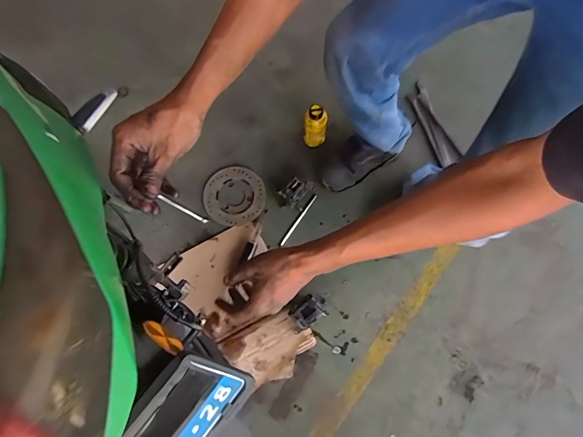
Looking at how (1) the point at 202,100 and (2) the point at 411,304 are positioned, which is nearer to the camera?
(1) the point at 202,100

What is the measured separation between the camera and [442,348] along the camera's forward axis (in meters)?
0.907

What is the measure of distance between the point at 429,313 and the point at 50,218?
916 millimetres

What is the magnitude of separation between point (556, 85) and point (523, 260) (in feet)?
2.157

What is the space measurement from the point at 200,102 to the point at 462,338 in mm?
866

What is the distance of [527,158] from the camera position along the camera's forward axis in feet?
1.013

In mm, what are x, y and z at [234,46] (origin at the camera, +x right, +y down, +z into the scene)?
(-64, -194, 408)

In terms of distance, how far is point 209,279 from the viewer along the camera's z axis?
980 mm

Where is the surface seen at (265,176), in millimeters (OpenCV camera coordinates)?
(-77, -128, 1104)

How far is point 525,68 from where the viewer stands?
0.485m

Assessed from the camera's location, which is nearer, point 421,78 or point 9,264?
point 9,264

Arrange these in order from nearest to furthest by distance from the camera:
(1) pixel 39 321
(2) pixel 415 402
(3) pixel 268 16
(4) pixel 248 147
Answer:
(1) pixel 39 321 < (3) pixel 268 16 < (2) pixel 415 402 < (4) pixel 248 147

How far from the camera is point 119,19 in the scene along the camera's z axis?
1.395m

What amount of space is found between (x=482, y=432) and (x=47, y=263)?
3.776ft

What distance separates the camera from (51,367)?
175mm

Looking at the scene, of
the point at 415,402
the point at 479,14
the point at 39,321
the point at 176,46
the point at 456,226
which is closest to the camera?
the point at 39,321

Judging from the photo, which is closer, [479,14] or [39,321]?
[39,321]

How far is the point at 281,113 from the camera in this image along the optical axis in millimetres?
1165

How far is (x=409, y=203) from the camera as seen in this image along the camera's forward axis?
38.6 centimetres

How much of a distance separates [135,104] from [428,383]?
1.182 metres

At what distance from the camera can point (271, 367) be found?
0.908m

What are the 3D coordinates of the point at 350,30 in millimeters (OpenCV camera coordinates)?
(95, -299, 573)

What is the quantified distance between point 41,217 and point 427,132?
3.483ft
